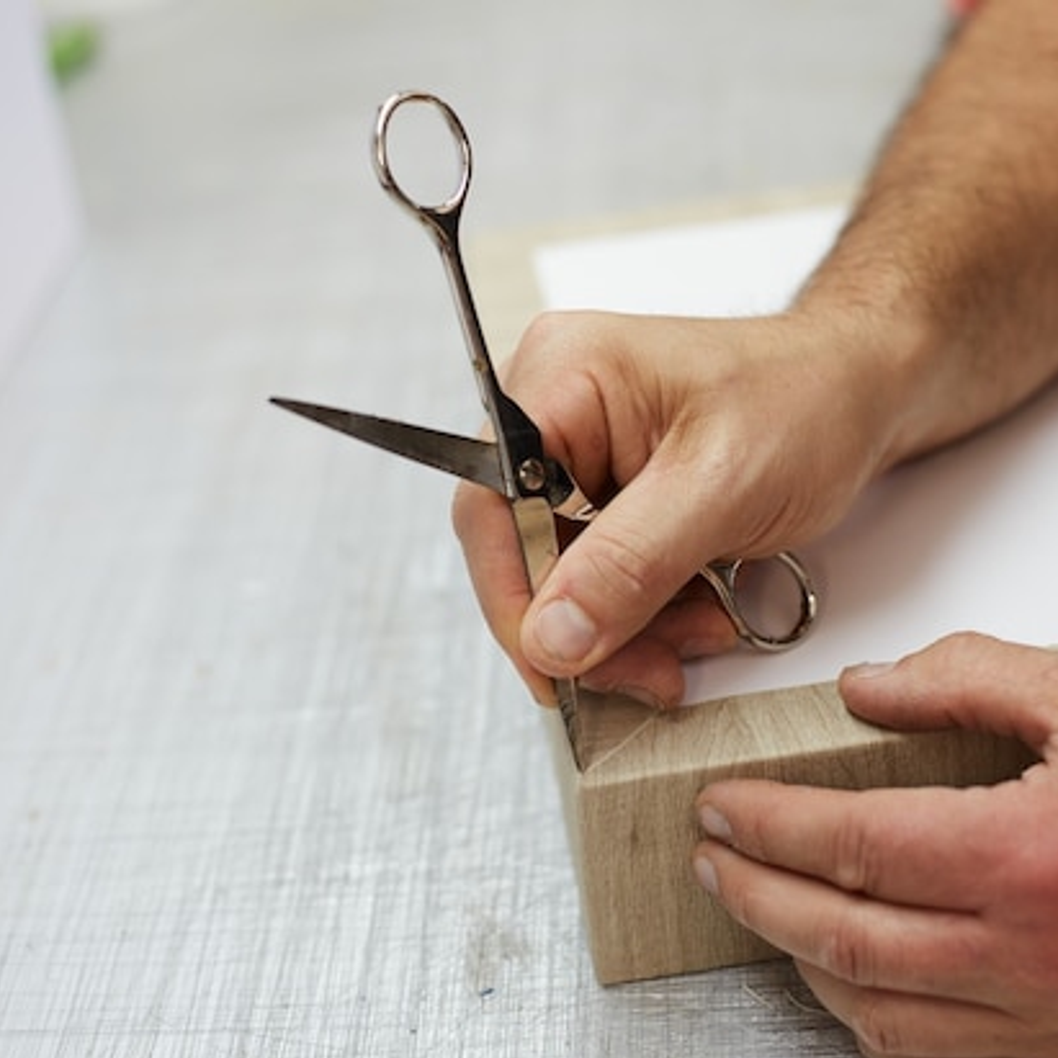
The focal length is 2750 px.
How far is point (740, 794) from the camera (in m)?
0.631
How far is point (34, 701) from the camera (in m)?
0.783
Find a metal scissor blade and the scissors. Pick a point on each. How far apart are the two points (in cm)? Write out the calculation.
Metal scissor blade: at (413, 444), depth ≈ 63.0 cm
Scissors: at (513, 428), depth ≈ 63.5 cm
Offset across the image ≈ 2.3 cm
Depth offset = 63.5 − 63.0 = 0.5 cm
Straight-line distance = √(offset across the image² + depth offset²) = √(2.3² + 0.5²) = 2.4 cm
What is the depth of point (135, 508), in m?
0.873
